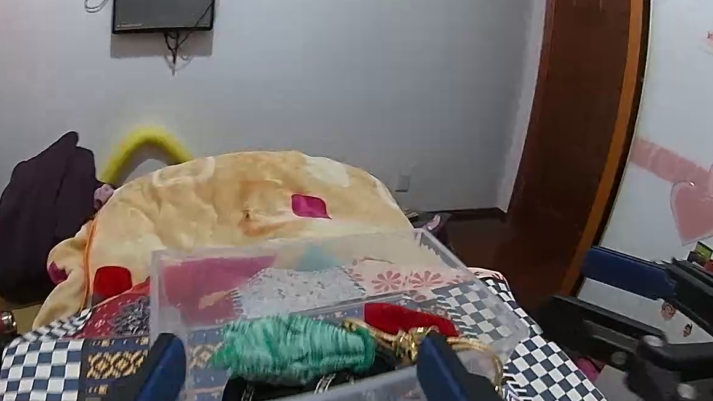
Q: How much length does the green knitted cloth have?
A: 9.7cm
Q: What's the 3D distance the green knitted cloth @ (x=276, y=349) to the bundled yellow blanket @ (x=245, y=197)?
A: 61.6cm
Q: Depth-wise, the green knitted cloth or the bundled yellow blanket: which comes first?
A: the green knitted cloth
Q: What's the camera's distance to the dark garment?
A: 68.7cm
